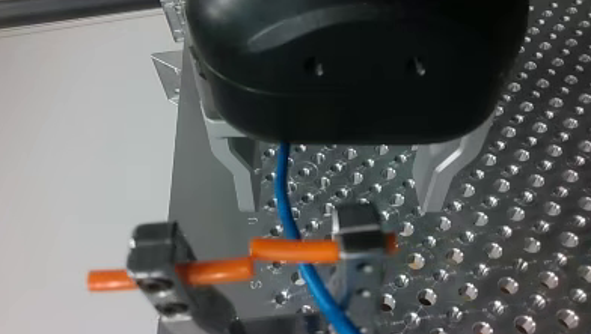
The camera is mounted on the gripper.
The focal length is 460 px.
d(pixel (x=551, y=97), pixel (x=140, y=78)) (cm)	30.9
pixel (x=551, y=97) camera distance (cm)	30.3
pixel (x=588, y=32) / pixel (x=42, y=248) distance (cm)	40.5
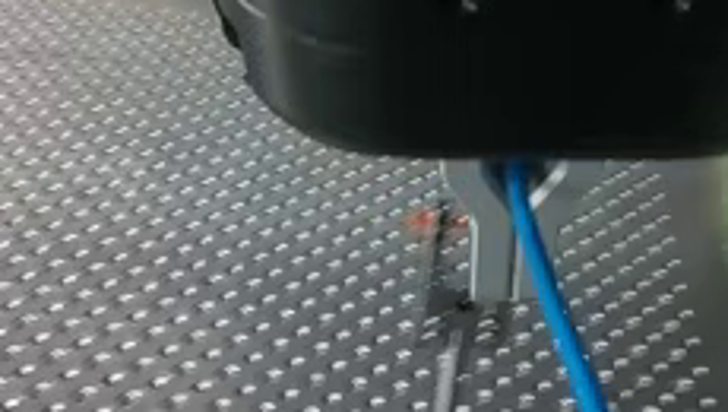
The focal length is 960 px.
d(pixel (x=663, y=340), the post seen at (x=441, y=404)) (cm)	17.7
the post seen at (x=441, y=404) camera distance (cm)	36.0
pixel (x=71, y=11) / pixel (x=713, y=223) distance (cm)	46.7
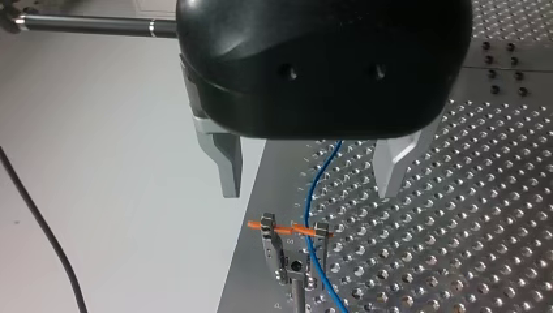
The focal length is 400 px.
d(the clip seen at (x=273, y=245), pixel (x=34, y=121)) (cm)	166.6
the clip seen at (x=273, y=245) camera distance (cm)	19.9
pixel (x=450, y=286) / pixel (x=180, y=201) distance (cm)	103.9
